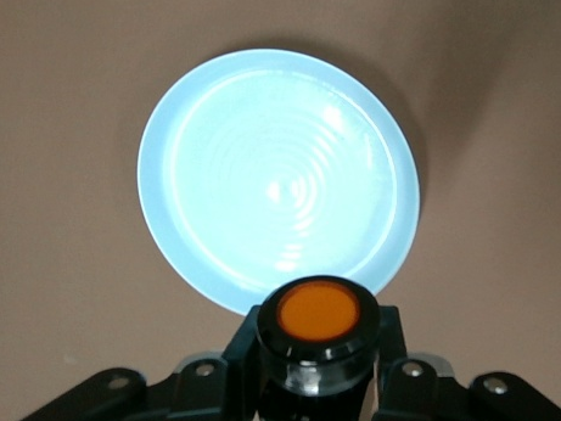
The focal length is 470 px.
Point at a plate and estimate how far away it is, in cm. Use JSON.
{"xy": [276, 168], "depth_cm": 31.1}
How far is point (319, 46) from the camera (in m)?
0.291
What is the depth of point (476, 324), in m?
0.331
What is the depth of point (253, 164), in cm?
31.2
